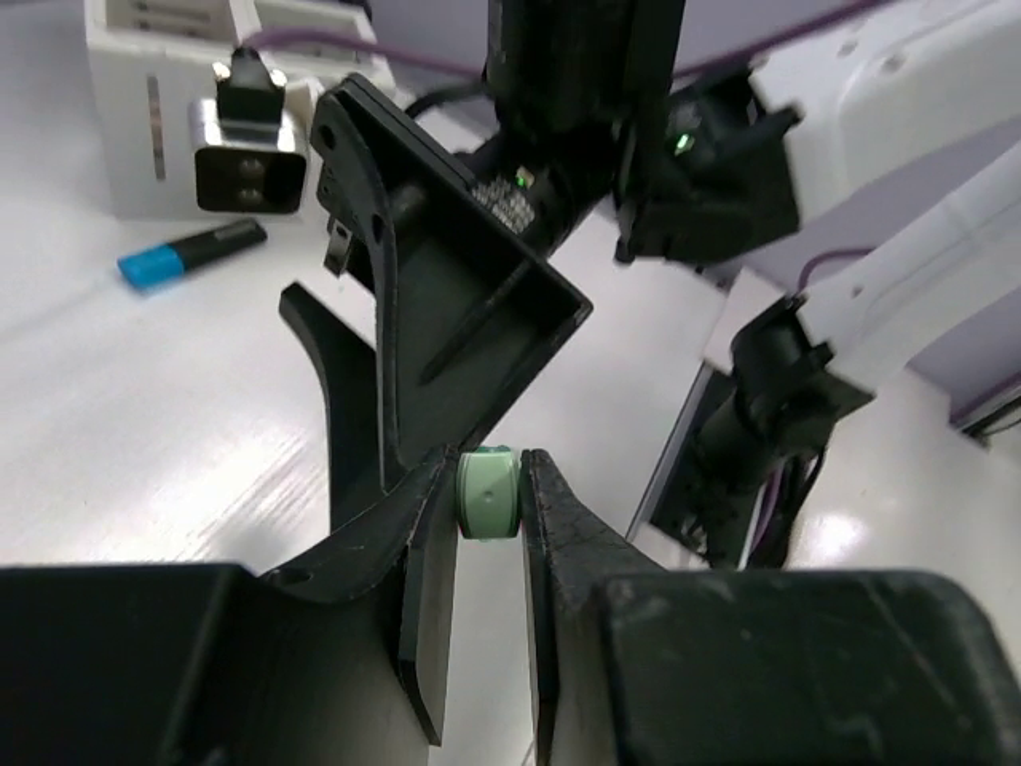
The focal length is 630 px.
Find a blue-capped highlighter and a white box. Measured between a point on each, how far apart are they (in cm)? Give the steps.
Blue-capped highlighter: at (161, 264), depth ≈ 41.8 cm
White box: at (153, 51), depth ≈ 37.0 cm
Gap across the image ≈ 11.9 cm
Depth gap = 41.8 - 37.0 = 4.8 cm
Straight-line distance = √(gap across the image² + depth gap²) = √(11.9² + 4.8²) = 12.8 cm
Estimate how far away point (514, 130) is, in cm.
24.7
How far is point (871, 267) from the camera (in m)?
0.364
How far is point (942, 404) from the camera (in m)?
0.683
